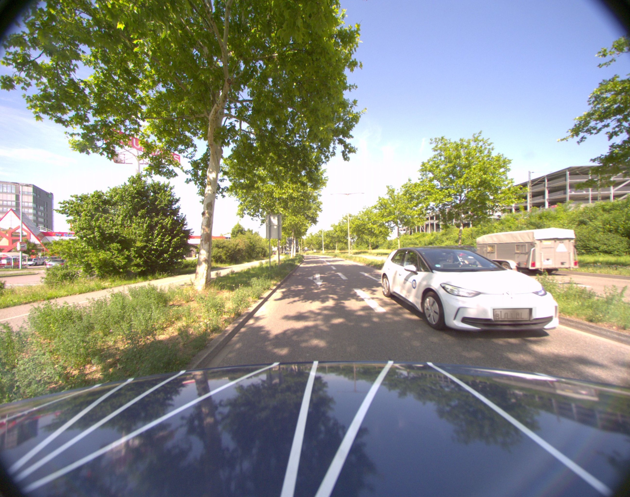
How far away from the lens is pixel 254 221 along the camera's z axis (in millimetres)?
24380

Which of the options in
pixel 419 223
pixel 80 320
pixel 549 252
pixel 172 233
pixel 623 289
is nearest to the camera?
pixel 80 320

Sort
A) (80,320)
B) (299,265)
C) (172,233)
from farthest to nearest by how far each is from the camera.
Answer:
(299,265), (172,233), (80,320)

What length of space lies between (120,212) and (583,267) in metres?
23.5

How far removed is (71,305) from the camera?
7.37 metres

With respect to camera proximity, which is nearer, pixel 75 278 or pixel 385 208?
pixel 75 278

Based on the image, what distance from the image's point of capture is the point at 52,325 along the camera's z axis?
386 cm

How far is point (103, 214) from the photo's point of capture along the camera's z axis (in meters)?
13.4

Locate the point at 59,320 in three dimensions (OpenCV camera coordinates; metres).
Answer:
(-4.73, 1.28, 4.08)

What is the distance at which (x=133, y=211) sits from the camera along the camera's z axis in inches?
543

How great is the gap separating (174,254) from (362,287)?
12.6m

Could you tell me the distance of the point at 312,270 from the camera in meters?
17.3

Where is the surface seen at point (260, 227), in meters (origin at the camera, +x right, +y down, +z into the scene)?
(-5.64, -2.43, 22.55)

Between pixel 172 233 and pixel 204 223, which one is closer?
pixel 204 223

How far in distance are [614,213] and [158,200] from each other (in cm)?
3879

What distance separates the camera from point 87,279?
38.0ft

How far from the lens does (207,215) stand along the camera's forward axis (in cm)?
726

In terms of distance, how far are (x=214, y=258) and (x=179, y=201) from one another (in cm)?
869

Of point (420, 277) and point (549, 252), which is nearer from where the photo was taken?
point (420, 277)

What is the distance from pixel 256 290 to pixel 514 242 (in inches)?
504

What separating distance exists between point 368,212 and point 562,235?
135ft

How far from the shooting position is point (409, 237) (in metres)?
69.5

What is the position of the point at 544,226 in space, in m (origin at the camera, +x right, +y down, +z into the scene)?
(26.77, -2.87, 25.99)
